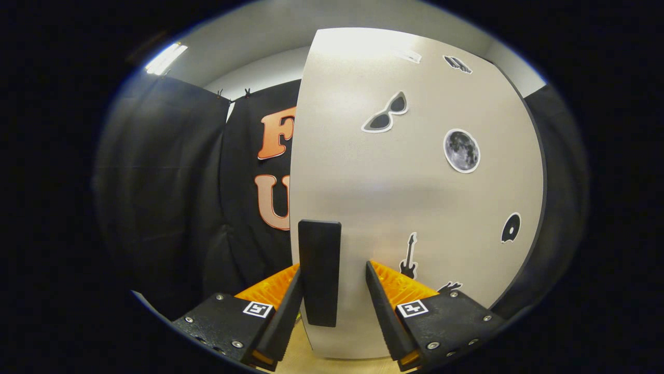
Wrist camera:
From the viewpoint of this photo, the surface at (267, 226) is 29.8 inches away.
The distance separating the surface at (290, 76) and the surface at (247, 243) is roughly 45.5 inches.
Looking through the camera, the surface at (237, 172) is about 31.8 inches away.
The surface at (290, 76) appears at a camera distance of 31.0 inches.
